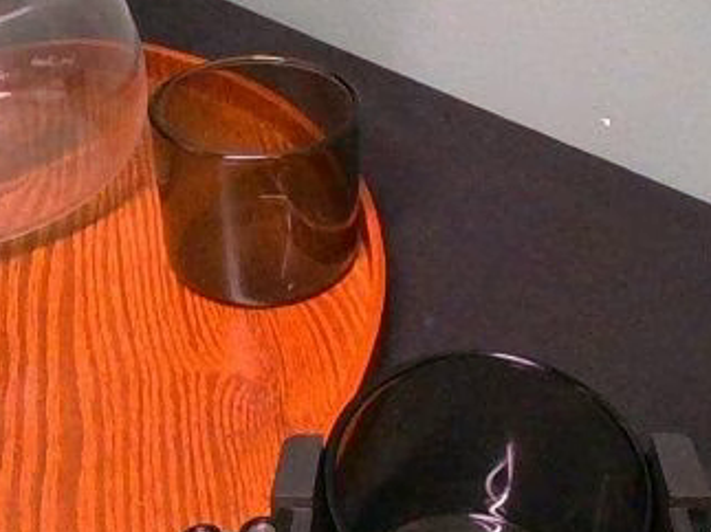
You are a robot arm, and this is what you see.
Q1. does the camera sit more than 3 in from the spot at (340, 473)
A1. yes

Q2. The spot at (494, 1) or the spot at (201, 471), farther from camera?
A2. spot at (494, 1)

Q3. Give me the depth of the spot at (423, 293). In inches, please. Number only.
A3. 12.1

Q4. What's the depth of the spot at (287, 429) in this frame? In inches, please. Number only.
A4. 10.0

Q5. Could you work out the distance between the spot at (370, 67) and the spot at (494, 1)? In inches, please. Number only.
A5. 3.4

